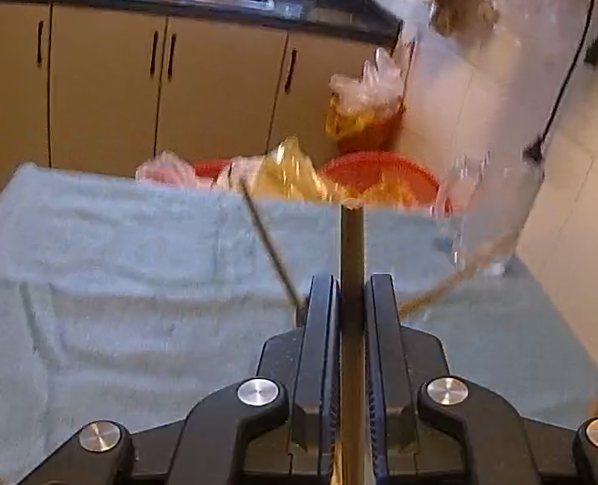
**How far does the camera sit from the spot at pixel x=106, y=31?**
Approximately 1366 mm

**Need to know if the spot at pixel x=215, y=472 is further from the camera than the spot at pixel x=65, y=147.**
Nope

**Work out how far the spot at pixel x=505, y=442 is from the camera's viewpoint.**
Approximately 70 mm

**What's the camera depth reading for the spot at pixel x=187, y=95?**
Approximately 1528 mm

